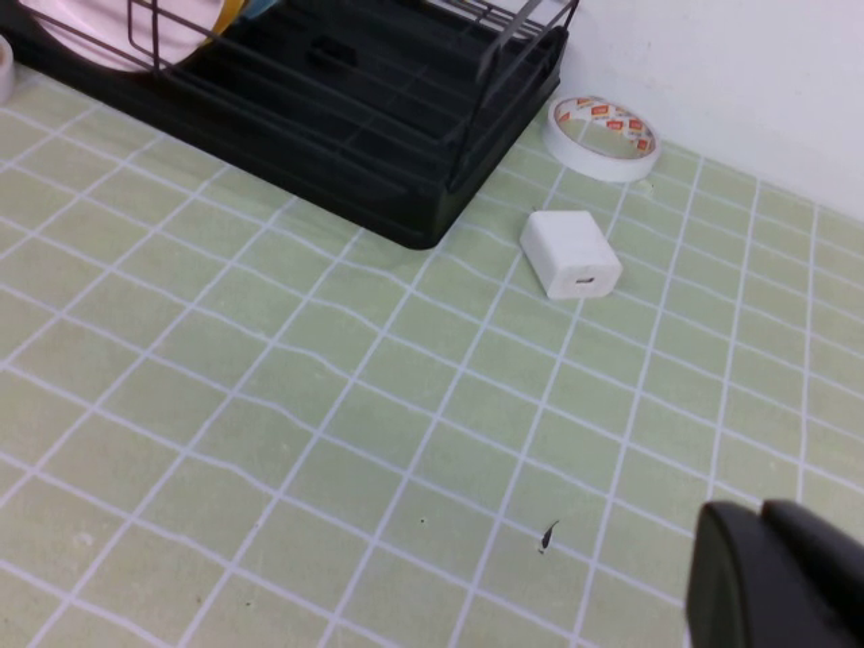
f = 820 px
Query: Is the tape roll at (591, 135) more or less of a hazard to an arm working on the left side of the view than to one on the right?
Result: less
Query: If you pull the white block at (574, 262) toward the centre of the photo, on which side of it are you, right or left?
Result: left
